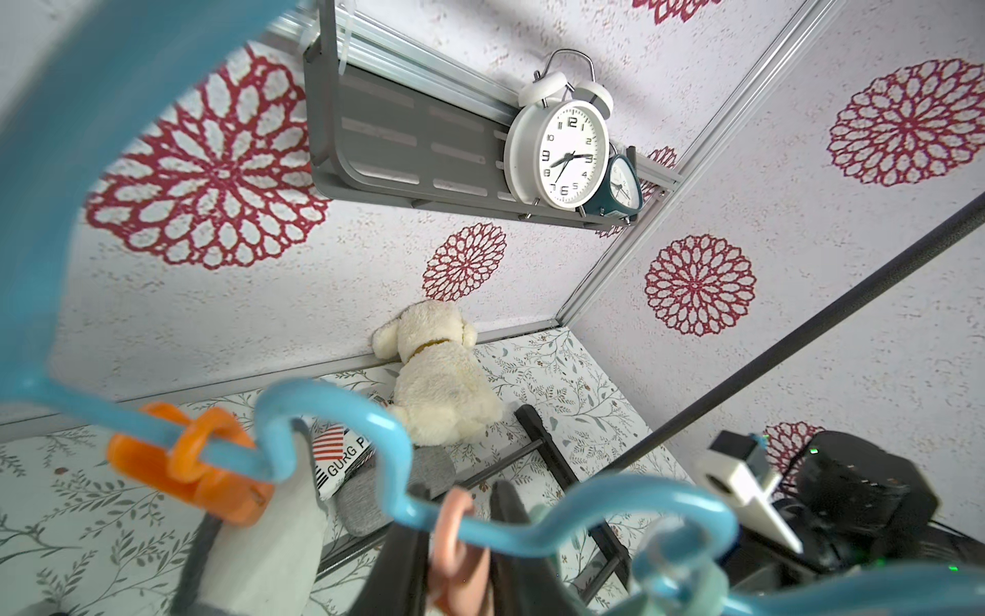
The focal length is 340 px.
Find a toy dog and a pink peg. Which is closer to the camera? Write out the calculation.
Toy dog: pixel (442, 383), depth ≈ 48.6 cm
Pink peg: pixel (452, 532), depth ≈ 7.2 cm
Compare the depths: 7.2 < 48.6
Answer: pink peg
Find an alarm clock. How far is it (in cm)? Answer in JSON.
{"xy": [557, 155], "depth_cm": 37.7}
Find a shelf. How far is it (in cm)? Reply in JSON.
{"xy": [406, 150], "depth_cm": 31.6}
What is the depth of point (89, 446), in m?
0.35
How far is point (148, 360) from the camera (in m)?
0.40
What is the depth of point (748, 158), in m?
0.71
